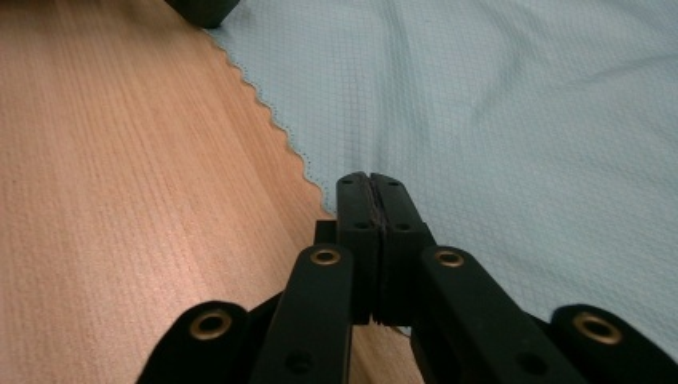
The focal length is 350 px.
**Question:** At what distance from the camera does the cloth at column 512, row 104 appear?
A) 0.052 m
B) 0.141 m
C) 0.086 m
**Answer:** B

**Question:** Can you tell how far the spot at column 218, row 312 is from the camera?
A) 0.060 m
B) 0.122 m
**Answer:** A

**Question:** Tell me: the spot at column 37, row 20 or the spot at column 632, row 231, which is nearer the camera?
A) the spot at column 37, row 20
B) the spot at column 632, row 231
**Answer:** B

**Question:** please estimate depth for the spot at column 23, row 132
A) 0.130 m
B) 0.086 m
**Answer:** A

